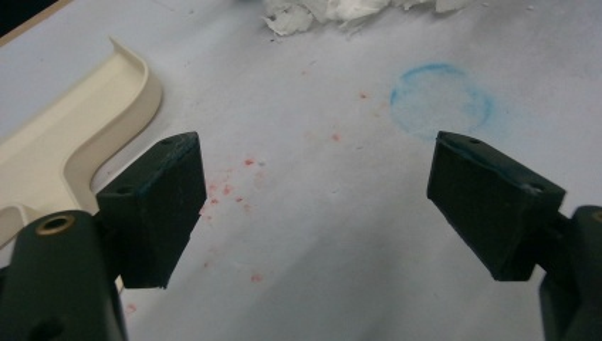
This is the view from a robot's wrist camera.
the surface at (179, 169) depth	3.5in
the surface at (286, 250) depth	5.1in
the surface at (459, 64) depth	6.2in
